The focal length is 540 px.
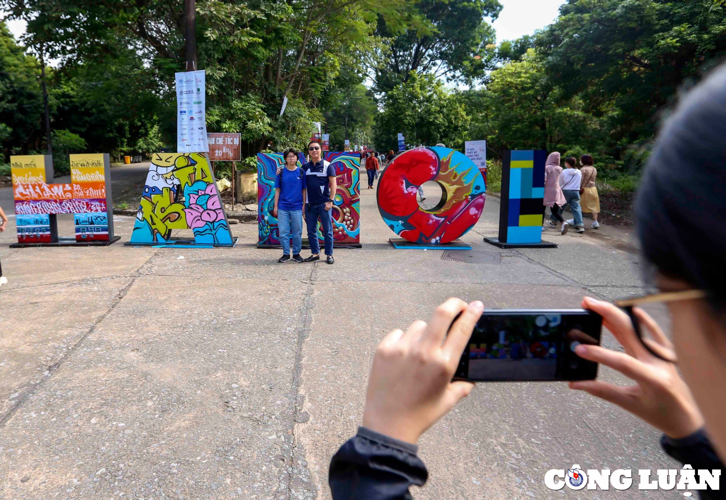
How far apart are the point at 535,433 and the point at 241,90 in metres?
16.8

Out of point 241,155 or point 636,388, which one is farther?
point 241,155

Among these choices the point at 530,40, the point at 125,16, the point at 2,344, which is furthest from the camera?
the point at 530,40

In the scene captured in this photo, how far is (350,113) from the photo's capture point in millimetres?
53906

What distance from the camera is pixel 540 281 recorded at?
7.40m

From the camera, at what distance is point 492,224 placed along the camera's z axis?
13.5 meters

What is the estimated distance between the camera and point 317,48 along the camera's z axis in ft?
67.1

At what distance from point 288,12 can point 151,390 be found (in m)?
13.4

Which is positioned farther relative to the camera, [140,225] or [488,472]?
[140,225]

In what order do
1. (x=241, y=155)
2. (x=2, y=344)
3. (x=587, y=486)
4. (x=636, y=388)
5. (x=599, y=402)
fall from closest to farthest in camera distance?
(x=636, y=388)
(x=587, y=486)
(x=599, y=402)
(x=2, y=344)
(x=241, y=155)

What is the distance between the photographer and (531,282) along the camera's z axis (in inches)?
290

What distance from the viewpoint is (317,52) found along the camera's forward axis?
799 inches

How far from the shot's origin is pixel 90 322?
17.6 ft

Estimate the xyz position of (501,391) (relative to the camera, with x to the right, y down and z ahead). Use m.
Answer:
(1.04, 1.06, 4.03)

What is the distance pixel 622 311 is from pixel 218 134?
1333 centimetres

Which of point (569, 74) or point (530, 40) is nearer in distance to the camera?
point (569, 74)

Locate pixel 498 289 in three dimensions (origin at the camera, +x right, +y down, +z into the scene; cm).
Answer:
(175, 51, 691)

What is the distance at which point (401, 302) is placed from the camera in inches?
243

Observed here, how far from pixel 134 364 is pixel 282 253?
16.7 feet

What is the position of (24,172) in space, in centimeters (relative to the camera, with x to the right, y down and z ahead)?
(-610, -140, 970)

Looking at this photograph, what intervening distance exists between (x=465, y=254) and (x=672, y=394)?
850cm

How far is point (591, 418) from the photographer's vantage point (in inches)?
144

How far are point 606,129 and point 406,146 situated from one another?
15.9 metres
